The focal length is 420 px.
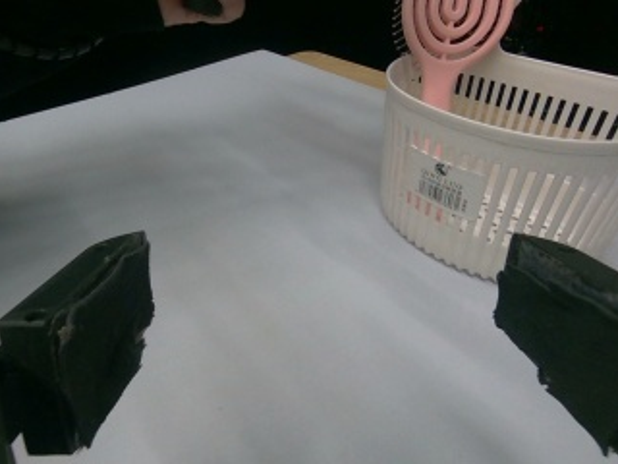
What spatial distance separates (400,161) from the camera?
0.867 feet

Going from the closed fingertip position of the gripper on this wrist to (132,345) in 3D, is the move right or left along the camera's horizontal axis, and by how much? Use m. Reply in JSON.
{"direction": "left", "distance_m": 0.037}

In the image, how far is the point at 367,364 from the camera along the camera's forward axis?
221 mm

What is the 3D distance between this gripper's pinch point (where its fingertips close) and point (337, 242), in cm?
18.4

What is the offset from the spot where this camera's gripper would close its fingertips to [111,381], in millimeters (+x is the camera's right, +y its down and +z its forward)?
(-38, 21, -38)

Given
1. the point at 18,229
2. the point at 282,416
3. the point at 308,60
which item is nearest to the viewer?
the point at 282,416

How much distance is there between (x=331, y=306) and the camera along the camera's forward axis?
0.824 ft

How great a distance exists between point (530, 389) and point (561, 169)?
0.350ft

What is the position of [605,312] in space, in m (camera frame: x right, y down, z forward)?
(0.046, 0.012, 0.068)

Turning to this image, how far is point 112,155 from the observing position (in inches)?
15.54

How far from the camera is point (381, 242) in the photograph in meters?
0.295

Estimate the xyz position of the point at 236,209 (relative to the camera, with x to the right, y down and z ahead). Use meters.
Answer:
(-0.057, -0.017, 0.326)

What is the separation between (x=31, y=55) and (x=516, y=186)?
0.276m

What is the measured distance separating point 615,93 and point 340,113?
0.258 m

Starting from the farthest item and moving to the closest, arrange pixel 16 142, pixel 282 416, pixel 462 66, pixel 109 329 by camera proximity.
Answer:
pixel 16 142, pixel 462 66, pixel 282 416, pixel 109 329

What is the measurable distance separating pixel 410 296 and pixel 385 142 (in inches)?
4.03

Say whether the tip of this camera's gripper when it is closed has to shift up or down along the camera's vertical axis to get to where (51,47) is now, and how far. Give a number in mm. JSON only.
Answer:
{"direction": "up", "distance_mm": 115}

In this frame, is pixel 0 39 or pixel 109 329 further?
pixel 0 39

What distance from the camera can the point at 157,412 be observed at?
0.199m

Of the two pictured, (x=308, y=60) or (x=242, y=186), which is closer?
(x=242, y=186)

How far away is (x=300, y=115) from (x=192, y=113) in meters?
0.123

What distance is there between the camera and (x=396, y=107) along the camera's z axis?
9.86 inches

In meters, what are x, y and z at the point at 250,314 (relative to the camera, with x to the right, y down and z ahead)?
(-0.035, 0.048, 0.246)

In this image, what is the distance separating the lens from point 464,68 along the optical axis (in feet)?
0.936

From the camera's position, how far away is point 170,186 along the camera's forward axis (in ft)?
1.156

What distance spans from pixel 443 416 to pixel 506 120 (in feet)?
0.702

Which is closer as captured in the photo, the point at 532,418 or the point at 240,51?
the point at 532,418
